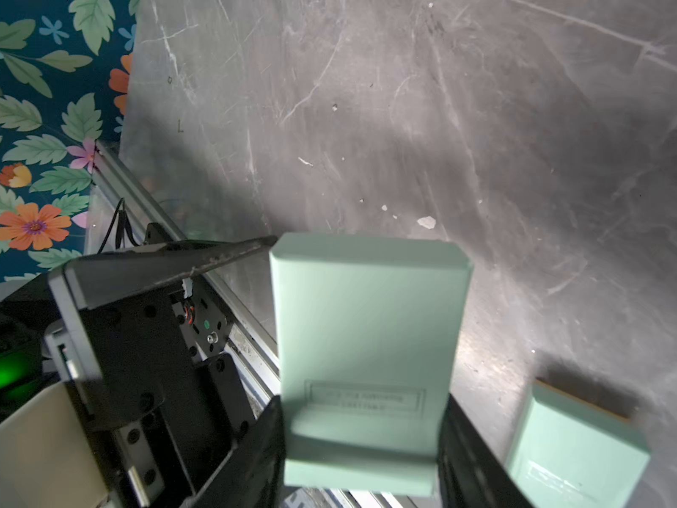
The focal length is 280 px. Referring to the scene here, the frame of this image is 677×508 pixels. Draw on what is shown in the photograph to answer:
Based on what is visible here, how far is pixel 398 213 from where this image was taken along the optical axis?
21.9 centimetres

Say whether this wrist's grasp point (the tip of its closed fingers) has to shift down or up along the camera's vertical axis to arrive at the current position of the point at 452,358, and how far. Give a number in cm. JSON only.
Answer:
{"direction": "up", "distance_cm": 2.1}

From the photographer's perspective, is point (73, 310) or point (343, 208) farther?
point (343, 208)

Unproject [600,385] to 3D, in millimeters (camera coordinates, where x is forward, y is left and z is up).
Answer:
(161, -153, -72)

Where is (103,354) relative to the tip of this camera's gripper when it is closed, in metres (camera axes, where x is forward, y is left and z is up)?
(0.038, 0.110, 0.007)

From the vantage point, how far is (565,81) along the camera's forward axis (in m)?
0.153

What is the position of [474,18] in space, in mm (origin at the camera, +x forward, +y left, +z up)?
(175, -87, 140)

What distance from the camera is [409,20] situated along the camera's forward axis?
0.198 metres

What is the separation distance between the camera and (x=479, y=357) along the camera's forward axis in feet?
0.647

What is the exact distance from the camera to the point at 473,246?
0.627 ft

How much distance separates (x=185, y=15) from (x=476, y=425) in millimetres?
491

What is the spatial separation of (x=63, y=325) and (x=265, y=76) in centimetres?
24.5

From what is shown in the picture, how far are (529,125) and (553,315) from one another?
0.356ft

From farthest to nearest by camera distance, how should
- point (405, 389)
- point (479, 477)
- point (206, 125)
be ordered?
point (206, 125)
point (405, 389)
point (479, 477)

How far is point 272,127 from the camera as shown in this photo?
0.929ft

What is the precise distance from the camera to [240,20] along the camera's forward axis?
29.2 centimetres

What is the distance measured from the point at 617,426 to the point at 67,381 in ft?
0.895

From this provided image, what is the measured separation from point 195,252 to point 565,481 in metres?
0.230

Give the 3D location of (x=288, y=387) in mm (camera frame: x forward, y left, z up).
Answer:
(92, 15, -39)

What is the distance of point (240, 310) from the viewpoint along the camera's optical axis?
1.115ft

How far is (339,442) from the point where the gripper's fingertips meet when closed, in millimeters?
11

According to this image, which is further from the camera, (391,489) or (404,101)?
(404,101)

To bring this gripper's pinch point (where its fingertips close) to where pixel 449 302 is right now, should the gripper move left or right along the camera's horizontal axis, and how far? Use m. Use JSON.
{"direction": "right", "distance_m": 0.025}

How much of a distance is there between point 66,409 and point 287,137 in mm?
230

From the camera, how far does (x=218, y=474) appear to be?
0.217ft

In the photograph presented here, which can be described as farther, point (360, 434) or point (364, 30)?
point (364, 30)

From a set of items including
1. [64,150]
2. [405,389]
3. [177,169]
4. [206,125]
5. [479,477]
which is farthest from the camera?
[64,150]
